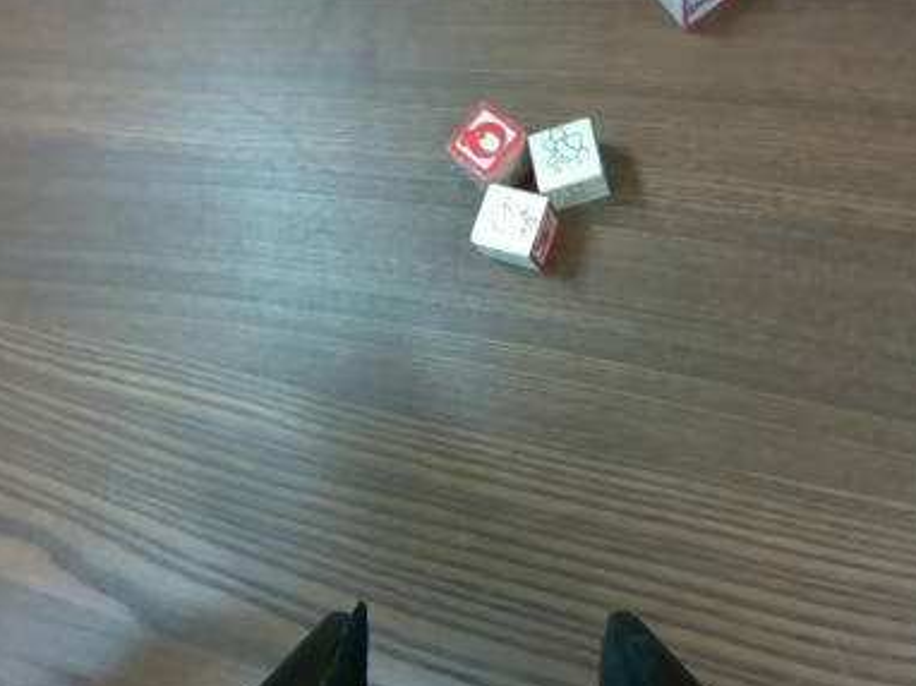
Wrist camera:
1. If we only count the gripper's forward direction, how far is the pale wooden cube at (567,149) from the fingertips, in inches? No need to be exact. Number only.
12
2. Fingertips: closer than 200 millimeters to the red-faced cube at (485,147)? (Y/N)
N
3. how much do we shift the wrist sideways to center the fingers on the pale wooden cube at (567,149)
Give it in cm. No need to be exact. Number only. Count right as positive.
+4
